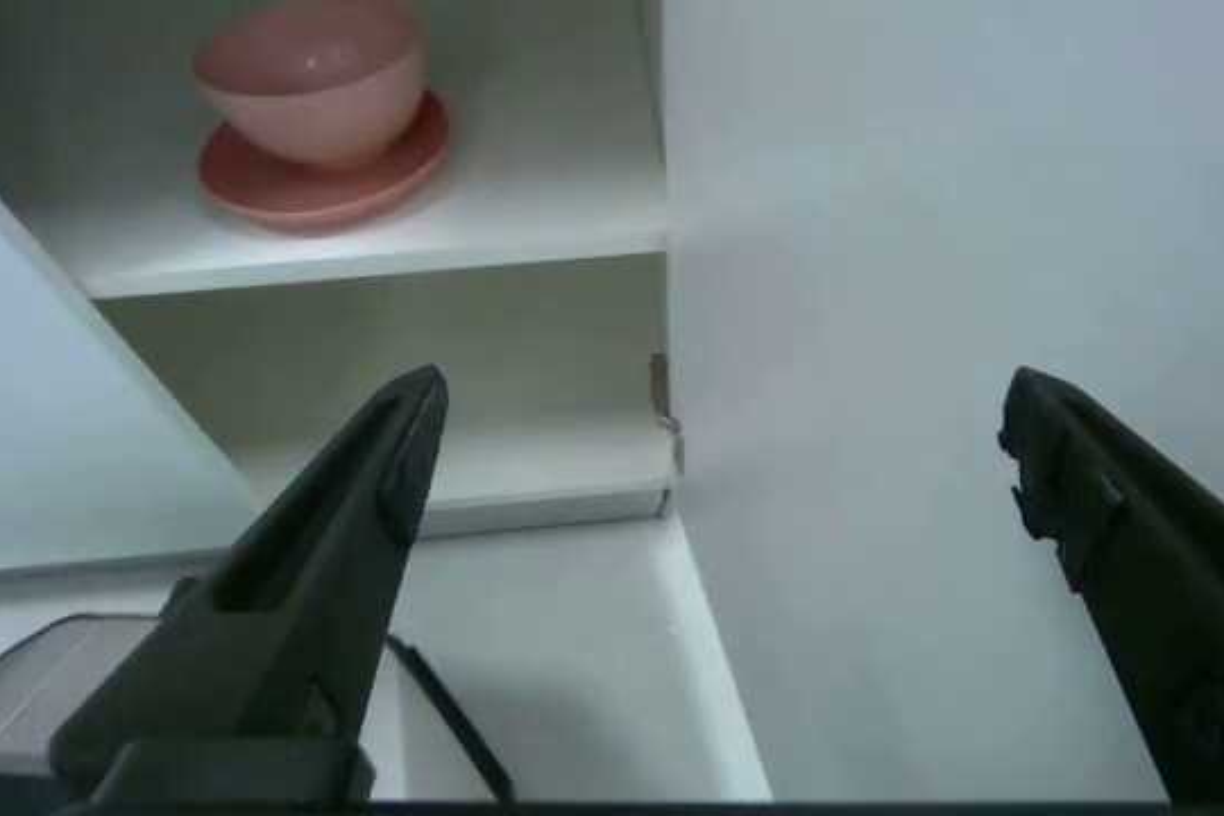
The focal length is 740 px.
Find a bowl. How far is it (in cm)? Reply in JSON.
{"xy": [325, 94], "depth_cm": 43.5}
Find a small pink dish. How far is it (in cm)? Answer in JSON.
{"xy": [284, 193], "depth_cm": 46.8}
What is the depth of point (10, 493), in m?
0.570
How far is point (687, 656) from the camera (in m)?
0.696
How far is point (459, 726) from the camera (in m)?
0.667
